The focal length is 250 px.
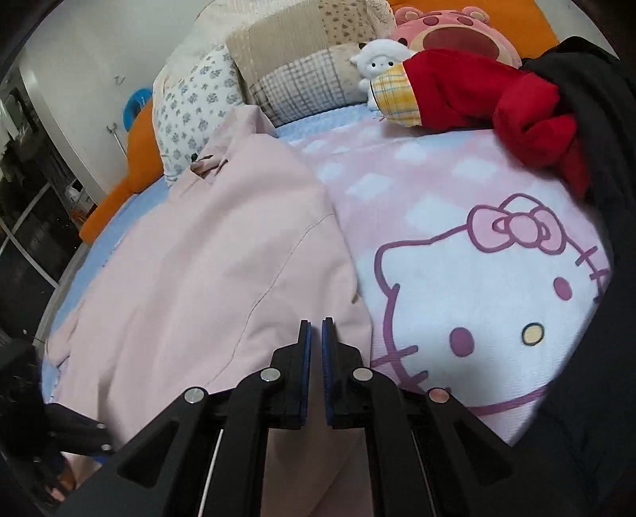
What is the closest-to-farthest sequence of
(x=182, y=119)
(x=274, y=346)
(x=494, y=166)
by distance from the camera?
1. (x=274, y=346)
2. (x=494, y=166)
3. (x=182, y=119)

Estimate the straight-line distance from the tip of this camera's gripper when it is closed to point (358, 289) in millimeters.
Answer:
40

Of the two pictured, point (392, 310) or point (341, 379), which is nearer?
point (341, 379)

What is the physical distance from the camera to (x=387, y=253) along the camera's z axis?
16.1cm

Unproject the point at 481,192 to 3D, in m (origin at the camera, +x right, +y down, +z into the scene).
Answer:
(0.129, -0.058, 0.156)

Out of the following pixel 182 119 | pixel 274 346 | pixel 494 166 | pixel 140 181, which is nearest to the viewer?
pixel 274 346

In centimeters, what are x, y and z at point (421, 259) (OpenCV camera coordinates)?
(6.5, -0.4, 14.6)

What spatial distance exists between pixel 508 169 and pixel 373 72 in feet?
1.33

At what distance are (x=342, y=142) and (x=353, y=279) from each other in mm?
286

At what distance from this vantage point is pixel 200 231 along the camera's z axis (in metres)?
0.20

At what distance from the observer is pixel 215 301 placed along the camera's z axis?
6.07 inches

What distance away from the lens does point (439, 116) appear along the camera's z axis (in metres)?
0.25

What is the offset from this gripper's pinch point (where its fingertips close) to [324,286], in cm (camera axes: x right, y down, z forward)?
(0.3, -2.4, 1.4)

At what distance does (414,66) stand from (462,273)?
11.38 inches

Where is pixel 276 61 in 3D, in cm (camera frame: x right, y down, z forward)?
(-10.4, -50.5, 44.2)

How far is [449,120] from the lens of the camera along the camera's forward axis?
0.25 meters

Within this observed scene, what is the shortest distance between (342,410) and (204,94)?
2.665ft

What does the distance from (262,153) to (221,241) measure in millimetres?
102

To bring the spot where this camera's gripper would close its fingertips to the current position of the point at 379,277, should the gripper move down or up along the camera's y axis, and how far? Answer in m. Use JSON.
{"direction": "up", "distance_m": 0.029}

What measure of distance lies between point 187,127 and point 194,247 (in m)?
0.64

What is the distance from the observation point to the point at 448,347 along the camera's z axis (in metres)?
0.11

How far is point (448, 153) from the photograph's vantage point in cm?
20.4

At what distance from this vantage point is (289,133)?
51.2 centimetres

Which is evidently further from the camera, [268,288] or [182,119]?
[182,119]

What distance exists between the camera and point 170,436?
0.05m

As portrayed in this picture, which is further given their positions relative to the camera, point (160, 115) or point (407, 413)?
point (160, 115)

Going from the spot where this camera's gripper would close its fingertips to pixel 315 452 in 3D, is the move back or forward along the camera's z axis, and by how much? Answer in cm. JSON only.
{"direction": "back", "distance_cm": 4.2}
